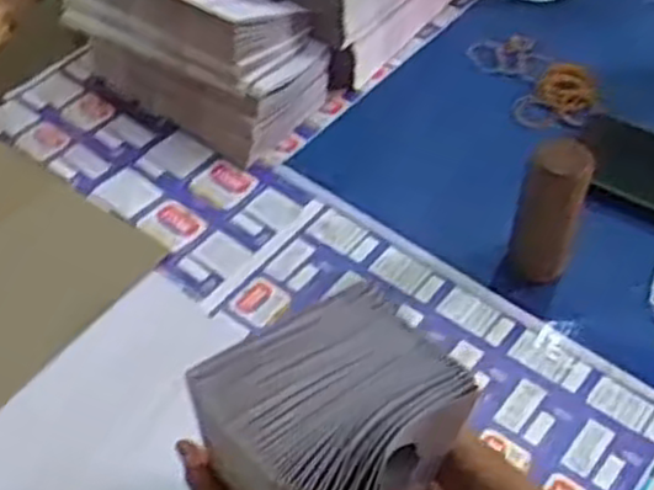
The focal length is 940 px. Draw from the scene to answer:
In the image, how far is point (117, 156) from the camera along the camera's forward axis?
746 mm

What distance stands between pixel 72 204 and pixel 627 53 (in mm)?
492

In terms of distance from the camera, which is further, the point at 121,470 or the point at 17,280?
the point at 17,280

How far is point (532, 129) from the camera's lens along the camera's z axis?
76.2 cm

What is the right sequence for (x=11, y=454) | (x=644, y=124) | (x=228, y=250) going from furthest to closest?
1. (x=644, y=124)
2. (x=228, y=250)
3. (x=11, y=454)

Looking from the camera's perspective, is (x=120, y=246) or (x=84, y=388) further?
(x=120, y=246)

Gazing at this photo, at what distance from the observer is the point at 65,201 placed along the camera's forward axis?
28.10 inches

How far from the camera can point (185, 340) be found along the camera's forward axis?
0.64 metres

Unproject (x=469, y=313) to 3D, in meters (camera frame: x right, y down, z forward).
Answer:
(0.098, 0.047, 0.654)

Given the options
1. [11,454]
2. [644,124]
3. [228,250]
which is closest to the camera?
[11,454]

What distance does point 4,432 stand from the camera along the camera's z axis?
591 millimetres

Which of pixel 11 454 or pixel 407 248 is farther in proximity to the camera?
pixel 407 248

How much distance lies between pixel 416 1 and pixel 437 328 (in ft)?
1.01

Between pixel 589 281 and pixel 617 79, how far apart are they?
0.747 feet

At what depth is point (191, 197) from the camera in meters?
0.72

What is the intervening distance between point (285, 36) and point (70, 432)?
1.112 ft

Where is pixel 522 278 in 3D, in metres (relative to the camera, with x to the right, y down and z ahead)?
(0.138, 0.024, 0.668)

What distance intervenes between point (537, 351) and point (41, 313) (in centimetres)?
35.4

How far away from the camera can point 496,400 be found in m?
0.61

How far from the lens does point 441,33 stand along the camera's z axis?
2.745 ft

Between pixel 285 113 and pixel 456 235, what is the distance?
170 millimetres

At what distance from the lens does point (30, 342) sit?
0.68 metres

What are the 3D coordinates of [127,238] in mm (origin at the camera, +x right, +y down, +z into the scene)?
(-148, -5, 693)
